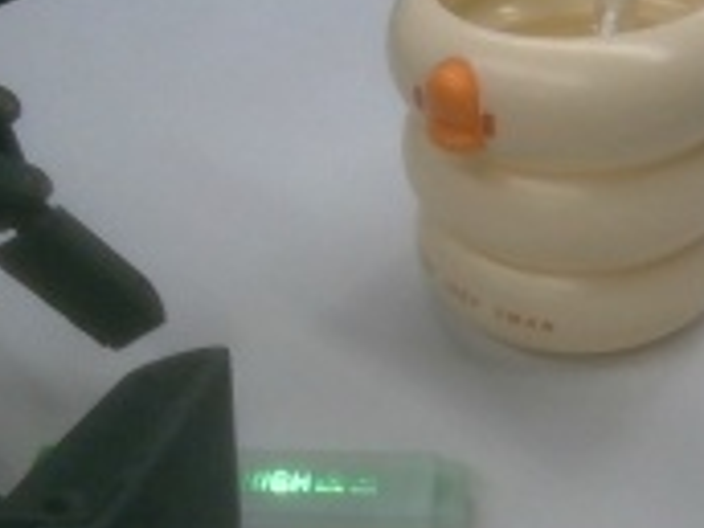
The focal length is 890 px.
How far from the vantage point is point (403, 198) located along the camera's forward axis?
0.338 m

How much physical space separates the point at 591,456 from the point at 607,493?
12mm

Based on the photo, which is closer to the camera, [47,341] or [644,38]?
[644,38]

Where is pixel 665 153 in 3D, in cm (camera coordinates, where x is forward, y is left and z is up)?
(21.2, -7.6, 2.7)

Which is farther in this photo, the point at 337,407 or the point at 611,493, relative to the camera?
the point at 337,407

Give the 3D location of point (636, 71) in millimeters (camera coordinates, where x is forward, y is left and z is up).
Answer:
(201, -65, 43)

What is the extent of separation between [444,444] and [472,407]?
0.016 meters

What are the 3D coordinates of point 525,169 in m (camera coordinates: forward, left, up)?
(0.221, -0.044, 0.023)

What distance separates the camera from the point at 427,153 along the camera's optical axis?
0.246 m

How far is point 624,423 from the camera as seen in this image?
24.2 centimetres

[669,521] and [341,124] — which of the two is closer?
[669,521]

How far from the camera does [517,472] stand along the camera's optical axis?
0.235 meters

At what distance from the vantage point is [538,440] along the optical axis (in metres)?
0.243

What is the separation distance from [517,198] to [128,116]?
24.2cm

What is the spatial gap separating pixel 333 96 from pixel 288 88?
24 mm

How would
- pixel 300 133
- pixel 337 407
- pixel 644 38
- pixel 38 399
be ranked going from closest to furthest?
1. pixel 644 38
2. pixel 337 407
3. pixel 38 399
4. pixel 300 133

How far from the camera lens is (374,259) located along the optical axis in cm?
31.3

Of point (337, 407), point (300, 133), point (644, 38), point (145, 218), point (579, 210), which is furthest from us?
point (300, 133)

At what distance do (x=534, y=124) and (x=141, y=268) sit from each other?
17.3 centimetres

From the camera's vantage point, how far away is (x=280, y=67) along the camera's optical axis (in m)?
0.431

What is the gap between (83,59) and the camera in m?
0.467

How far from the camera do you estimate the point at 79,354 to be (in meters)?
0.300

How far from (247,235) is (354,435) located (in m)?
0.107
